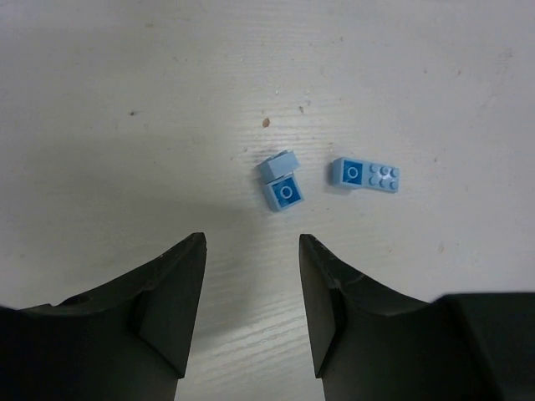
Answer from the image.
Q1. Swiping on a touchscreen showing this image from the flat light-blue plate brick @ 364,174 straight over to the tipped light-blue cube brick @ 282,183, would the swipe go right or left?
A1. left

Q2. Which side of the flat light-blue plate brick @ 364,174, left or right in the image, would need padding to protect it from a sideways knock against the tipped light-blue cube brick @ 282,183?
A2. left

